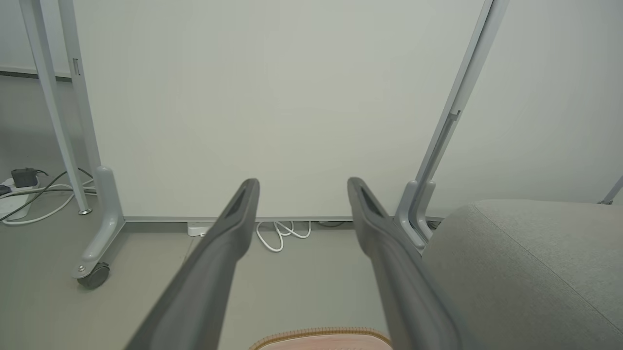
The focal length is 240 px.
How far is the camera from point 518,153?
907 mm

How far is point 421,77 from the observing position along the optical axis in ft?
2.260

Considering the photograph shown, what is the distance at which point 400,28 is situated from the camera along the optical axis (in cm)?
61.5

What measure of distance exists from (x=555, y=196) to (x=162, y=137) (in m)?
1.624

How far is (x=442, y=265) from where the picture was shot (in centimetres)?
59.7

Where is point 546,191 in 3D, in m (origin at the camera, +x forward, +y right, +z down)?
(1.054, 1.079, 0.109)

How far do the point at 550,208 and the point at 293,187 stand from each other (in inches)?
26.50

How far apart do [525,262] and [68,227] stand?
121.1cm

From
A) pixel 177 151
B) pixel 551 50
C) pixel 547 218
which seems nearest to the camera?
pixel 547 218

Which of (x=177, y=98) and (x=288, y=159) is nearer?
(x=177, y=98)

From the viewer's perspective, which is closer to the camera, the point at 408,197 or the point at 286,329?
the point at 286,329

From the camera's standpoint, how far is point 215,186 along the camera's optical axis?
2.351 ft

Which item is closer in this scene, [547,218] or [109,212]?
[547,218]

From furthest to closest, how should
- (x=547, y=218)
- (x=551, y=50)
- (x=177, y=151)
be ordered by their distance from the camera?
1. (x=551, y=50)
2. (x=177, y=151)
3. (x=547, y=218)

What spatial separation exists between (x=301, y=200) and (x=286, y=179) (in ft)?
0.325

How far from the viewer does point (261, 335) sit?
0.544 metres

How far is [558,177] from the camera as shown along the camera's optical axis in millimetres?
1026

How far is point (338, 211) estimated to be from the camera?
33.78 inches

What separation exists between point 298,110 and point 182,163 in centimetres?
35.7

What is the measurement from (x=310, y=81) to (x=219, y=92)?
236 millimetres

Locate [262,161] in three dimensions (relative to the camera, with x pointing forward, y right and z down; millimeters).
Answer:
(709, -147, -18)

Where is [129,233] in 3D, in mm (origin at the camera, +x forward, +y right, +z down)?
(744, -586, 210)

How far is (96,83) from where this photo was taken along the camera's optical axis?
534 mm
